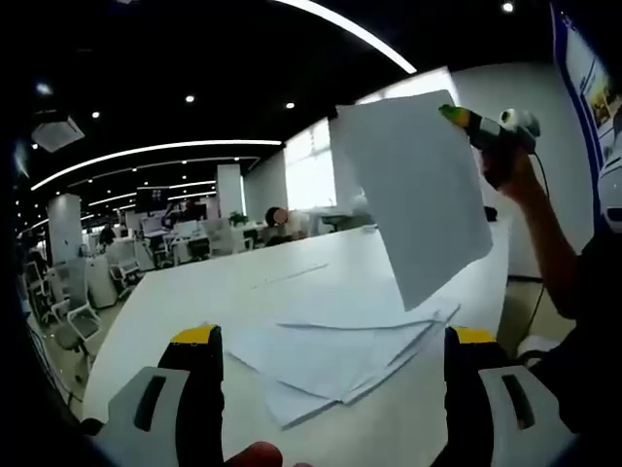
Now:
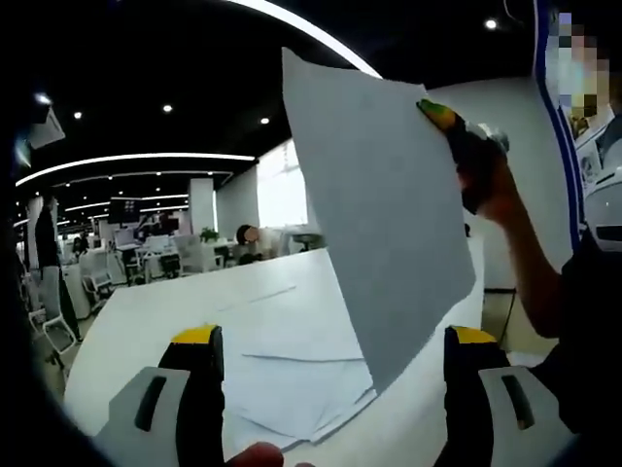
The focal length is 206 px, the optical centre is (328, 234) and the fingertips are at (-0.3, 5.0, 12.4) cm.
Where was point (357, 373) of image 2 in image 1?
[388, 339]
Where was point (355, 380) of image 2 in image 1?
[386, 346]
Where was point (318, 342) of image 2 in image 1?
[350, 313]
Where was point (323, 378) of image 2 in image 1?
[355, 344]
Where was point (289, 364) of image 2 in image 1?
[321, 332]
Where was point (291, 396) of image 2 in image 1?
[324, 361]
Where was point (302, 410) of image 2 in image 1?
[336, 372]
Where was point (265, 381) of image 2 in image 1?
[299, 348]
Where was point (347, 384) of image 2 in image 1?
[379, 350]
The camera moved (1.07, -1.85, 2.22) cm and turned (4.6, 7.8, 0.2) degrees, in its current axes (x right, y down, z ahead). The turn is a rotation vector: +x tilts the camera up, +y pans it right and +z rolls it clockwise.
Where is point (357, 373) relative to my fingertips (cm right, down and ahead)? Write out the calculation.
In image 1: (388, 339)
Lens distortion: too large to triangulate
Estimated depth ≈ 24.5 cm
Right of the camera ≈ 4.2 cm
Down from the camera ≈ 20.0 cm
Offset = (right, down, depth) - fingertips = (4.2, 20.0, 24.5) - (-0.3, 5.0, 12.4) = (4.5, 15.0, 12.1) cm
Between the fingers? no
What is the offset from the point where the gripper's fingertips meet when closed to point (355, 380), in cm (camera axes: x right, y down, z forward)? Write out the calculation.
In image 1: (386, 346)
Lens distortion: too large to triangulate
Estimated depth ≈ 22.9 cm
Right of the camera ≈ 3.7 cm
Down from the camera ≈ 20.2 cm
Offset = (right, down, depth) - fingertips = (3.7, 20.2, 22.9) - (-0.3, 5.0, 12.4) = (4.0, 15.2, 10.5) cm
Between the fingers? no
